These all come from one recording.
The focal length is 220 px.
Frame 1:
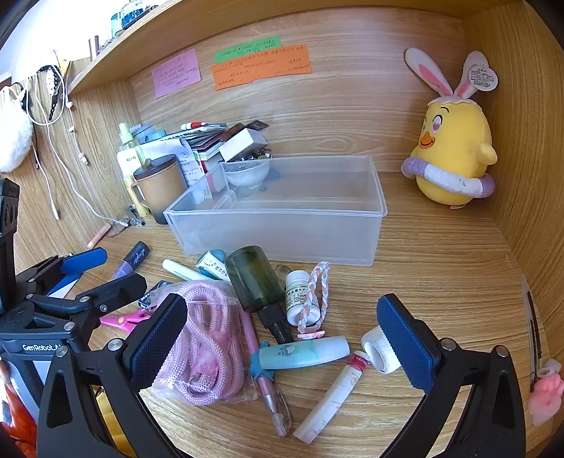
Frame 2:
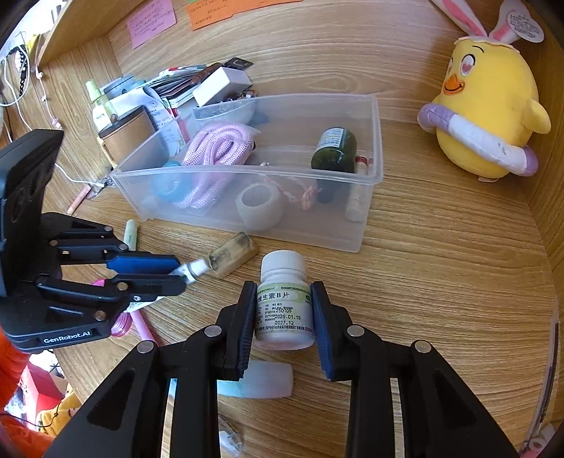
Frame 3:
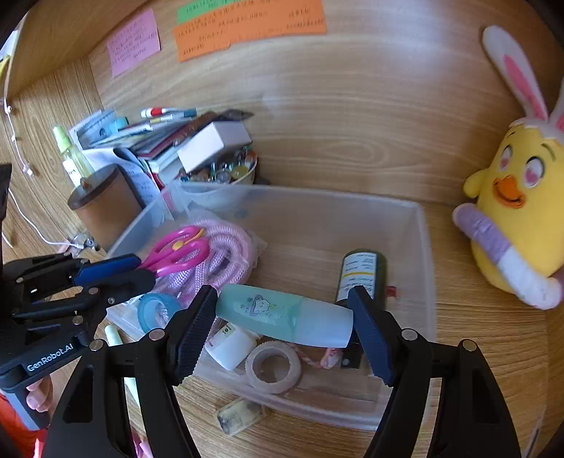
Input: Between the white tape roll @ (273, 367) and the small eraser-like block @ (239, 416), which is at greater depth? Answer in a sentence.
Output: Of the white tape roll @ (273, 367) and the small eraser-like block @ (239, 416), the one with the larger depth is the white tape roll.
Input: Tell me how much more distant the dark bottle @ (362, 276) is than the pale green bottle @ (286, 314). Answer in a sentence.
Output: Depth-wise, the dark bottle @ (362, 276) exceeds the pale green bottle @ (286, 314) by 5.4cm.
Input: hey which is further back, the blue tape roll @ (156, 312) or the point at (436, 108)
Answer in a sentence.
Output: In this photo, of the blue tape roll @ (156, 312) and the point at (436, 108), the more distant one is the point at (436, 108).
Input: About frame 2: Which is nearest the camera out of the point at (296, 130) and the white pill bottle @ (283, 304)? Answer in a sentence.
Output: Between the point at (296, 130) and the white pill bottle @ (283, 304), the one more in the foreground is the white pill bottle @ (283, 304).
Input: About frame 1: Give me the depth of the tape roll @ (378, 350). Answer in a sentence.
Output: The camera sees the tape roll @ (378, 350) at a depth of 12.9cm.
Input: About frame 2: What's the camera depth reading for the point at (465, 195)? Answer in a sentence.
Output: The point at (465, 195) sits 17.9cm from the camera.
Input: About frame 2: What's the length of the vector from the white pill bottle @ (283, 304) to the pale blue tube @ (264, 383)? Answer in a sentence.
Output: Taking depth into account, the white pill bottle @ (283, 304) and the pale blue tube @ (264, 383) are 5.1cm apart.
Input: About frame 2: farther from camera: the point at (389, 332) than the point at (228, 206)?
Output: no
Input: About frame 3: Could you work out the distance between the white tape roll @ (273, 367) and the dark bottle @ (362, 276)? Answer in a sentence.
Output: From the white tape roll @ (273, 367) to the dark bottle @ (362, 276) it is 9.9cm.
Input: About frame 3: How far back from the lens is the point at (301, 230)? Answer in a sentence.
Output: The scene depth at the point at (301, 230) is 22.2cm.
